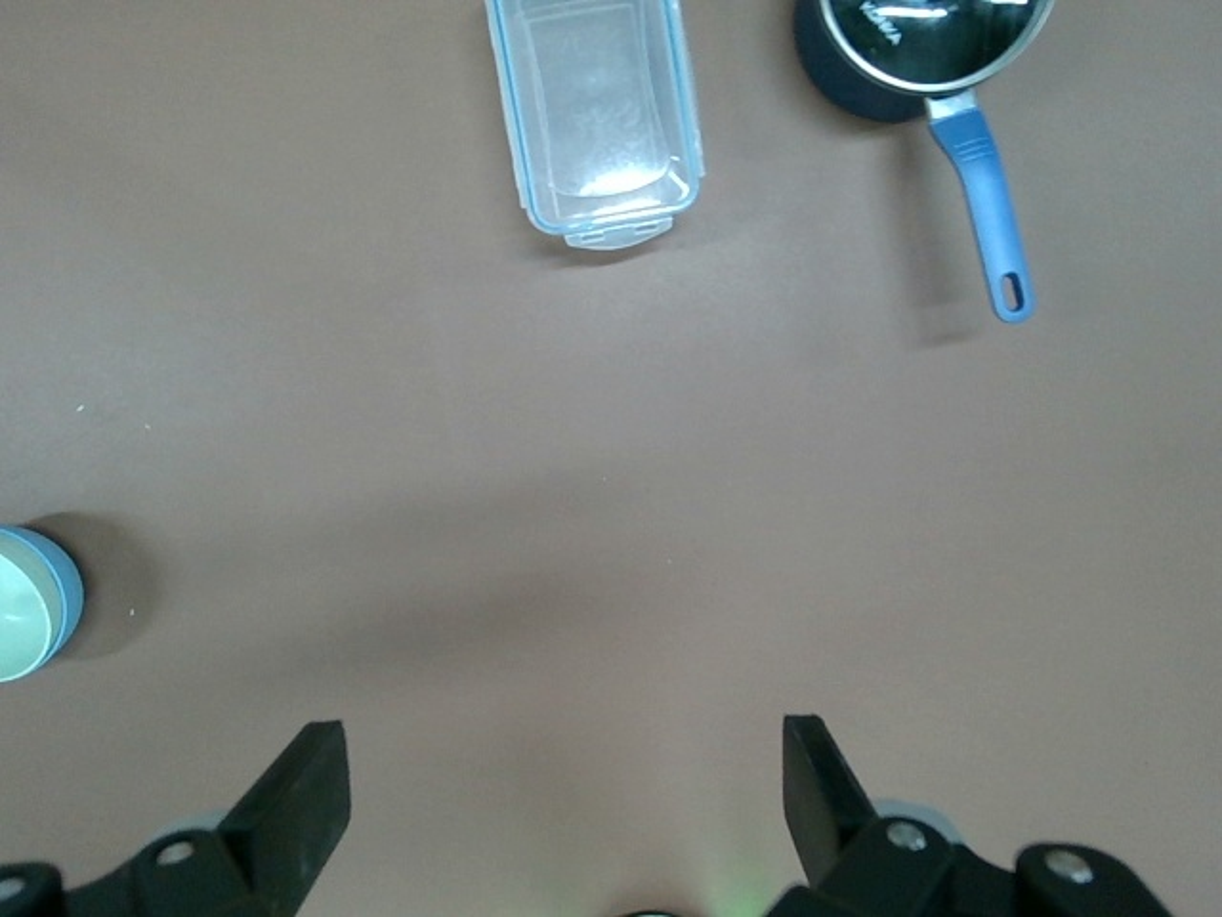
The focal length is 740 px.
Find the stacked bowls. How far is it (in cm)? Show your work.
Location: (29, 602)
Edges: (42, 535), (42, 665)
Size in pixels = 665 - 535 = 130 px
Physical size ≈ 10.7 cm
Distance = focal length * physical size / size in pixels = 740 * 10.7 / 130 = 60.9 cm
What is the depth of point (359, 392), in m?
0.637
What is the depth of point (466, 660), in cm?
67.1
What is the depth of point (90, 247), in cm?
61.7
